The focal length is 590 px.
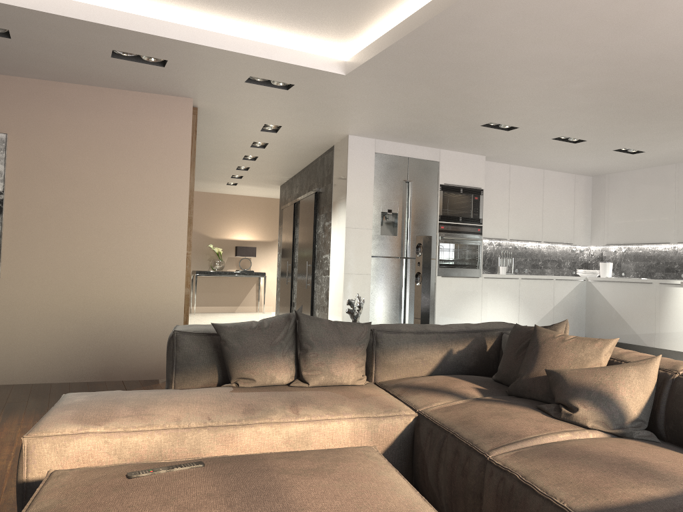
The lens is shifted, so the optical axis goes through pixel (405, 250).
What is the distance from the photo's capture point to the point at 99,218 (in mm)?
4978

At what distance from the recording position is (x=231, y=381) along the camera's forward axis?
2.92m

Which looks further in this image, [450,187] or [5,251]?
[450,187]

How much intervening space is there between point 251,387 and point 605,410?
1.65 meters

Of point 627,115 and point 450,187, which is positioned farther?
point 450,187

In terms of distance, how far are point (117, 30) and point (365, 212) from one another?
10.9ft

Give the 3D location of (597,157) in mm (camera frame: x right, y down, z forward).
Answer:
(2391, -1156, 7331)

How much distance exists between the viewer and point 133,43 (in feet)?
13.0

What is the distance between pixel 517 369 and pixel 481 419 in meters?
0.68

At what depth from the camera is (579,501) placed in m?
1.64

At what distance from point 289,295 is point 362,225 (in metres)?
3.23

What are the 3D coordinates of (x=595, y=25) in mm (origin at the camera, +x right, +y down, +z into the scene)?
(1117, -1323, 3446)

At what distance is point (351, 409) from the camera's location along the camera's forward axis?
261cm

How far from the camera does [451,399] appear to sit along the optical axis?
2.79m

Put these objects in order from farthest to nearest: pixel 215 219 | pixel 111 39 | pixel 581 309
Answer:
pixel 215 219
pixel 581 309
pixel 111 39

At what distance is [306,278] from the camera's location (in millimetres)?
7886

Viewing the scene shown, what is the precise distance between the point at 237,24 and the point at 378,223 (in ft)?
9.95

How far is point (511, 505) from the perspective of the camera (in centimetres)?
184

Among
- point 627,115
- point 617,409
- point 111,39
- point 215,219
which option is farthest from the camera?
point 215,219

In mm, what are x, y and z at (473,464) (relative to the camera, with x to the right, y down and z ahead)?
(243, 771, 2111)

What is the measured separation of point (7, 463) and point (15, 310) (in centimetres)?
224

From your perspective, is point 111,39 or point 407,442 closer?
point 407,442

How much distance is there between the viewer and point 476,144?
6.78 meters
